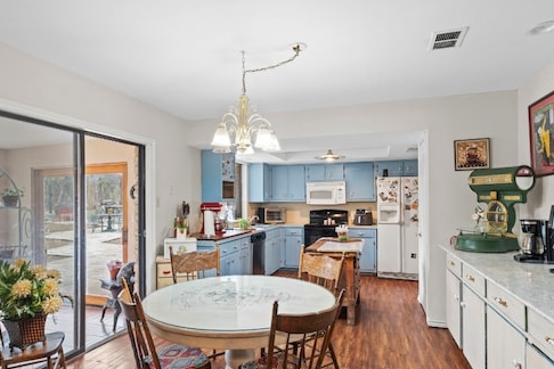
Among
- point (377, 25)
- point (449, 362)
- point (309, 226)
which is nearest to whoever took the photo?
point (377, 25)

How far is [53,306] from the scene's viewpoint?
2.16 m

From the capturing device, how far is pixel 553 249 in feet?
7.73

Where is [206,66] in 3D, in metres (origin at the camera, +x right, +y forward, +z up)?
(-0.56, 2.84, 0.93)

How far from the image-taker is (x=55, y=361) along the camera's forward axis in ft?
9.07

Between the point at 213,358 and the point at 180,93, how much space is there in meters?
2.44

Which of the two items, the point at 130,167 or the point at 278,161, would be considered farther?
the point at 278,161

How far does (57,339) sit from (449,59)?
347 cm

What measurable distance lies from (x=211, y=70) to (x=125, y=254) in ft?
9.05

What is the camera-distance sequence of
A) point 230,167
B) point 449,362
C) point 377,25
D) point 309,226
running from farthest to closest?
point 309,226 > point 230,167 > point 449,362 > point 377,25

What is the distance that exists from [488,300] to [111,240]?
4.05 meters

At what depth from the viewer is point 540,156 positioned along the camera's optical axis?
3.11 meters

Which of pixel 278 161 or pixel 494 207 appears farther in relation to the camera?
pixel 278 161

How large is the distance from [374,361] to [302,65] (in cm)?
247

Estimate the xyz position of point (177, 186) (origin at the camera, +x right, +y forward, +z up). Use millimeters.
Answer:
(-1250, 4365, -26)

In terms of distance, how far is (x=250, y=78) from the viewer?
311 centimetres

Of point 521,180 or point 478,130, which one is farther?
point 478,130

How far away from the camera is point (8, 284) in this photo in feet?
7.01

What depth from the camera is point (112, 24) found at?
2142mm

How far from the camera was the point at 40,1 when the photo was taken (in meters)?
1.88

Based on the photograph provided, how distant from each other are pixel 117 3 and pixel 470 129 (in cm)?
335

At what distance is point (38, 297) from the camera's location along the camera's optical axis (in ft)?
7.00

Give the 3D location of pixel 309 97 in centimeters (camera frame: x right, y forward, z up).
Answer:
(33, 372, 89)
